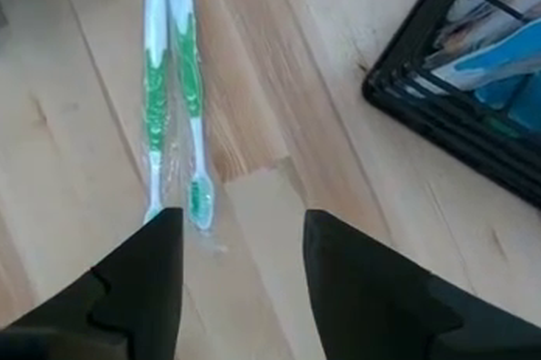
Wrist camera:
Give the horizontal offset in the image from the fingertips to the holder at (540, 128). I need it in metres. Right: 0.138 m.
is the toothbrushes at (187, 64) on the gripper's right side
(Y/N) N.
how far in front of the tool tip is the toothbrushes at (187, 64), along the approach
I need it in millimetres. Approx. 199 mm.
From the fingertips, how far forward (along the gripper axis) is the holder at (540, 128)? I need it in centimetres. Approx. 11.0 cm.
